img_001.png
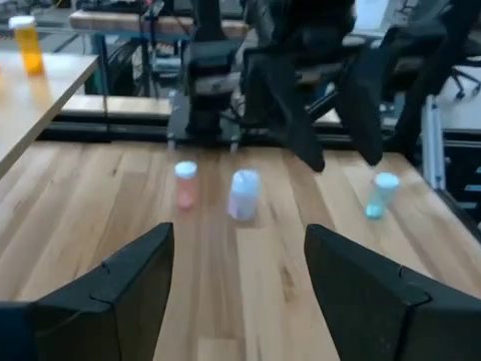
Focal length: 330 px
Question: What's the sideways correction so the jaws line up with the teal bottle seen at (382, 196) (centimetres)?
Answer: 20.2cm to the right

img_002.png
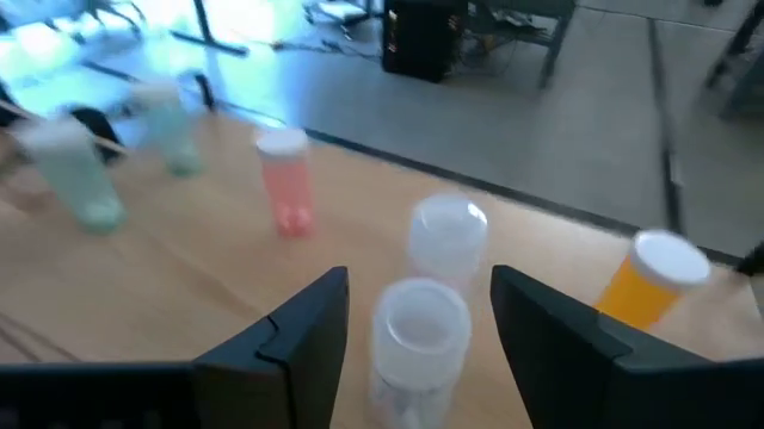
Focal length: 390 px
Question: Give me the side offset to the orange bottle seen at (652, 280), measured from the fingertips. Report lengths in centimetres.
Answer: 8.7cm to the right

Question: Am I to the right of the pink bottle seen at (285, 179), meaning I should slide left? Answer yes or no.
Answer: Yes

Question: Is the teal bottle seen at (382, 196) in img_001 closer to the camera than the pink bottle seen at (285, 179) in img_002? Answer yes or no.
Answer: No

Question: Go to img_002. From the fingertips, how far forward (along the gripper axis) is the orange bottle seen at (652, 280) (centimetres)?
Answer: Approx. 3.0cm

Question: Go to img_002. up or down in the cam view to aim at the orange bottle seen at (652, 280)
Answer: Down

